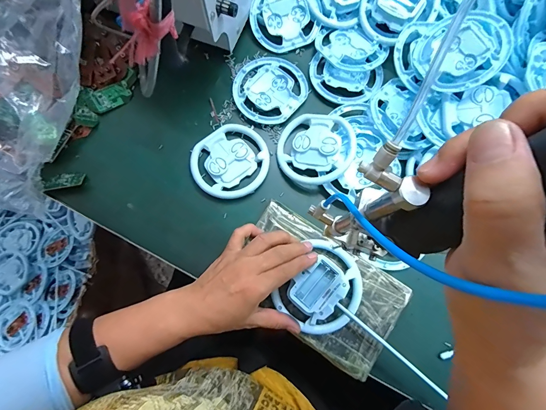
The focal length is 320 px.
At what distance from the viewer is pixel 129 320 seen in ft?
1.058

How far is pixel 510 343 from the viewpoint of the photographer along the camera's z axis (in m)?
0.133

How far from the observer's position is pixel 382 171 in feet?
0.512

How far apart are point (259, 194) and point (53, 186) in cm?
27.3

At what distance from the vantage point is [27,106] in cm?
35.5

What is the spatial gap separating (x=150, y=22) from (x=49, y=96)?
0.233 metres

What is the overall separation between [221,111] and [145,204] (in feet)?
0.546

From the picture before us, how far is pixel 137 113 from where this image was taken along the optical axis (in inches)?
17.99

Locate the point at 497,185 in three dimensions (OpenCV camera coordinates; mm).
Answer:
(71, -6, 99)

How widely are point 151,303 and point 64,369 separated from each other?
91 mm

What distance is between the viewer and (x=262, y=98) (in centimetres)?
45.4

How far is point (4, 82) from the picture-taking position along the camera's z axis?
38.2 centimetres

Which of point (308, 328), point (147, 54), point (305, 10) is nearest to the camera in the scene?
point (147, 54)

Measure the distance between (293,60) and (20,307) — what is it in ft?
2.668

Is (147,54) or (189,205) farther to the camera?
(189,205)

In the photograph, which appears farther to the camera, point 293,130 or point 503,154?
point 293,130

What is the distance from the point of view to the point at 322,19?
469 millimetres

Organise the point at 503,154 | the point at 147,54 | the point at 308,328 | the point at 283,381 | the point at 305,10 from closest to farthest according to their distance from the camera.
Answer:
the point at 503,154 → the point at 147,54 → the point at 308,328 → the point at 283,381 → the point at 305,10

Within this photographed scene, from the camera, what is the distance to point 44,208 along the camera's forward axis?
31.45 inches

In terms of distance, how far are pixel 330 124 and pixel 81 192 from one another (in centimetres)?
34.8

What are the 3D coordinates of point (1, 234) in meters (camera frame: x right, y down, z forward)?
(-0.688, 0.074, 0.798)

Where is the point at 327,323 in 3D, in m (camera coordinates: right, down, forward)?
(0.062, 0.135, 0.359)
